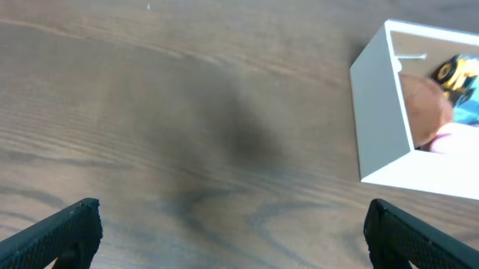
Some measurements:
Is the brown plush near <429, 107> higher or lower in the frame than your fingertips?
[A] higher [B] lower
A
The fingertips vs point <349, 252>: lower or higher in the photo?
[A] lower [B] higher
B
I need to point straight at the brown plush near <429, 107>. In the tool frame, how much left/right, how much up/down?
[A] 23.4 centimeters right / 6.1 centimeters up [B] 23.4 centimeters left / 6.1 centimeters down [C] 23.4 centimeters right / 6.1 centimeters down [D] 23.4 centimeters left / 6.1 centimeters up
C
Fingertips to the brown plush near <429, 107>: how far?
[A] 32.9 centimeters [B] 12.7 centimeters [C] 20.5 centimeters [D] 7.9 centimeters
A
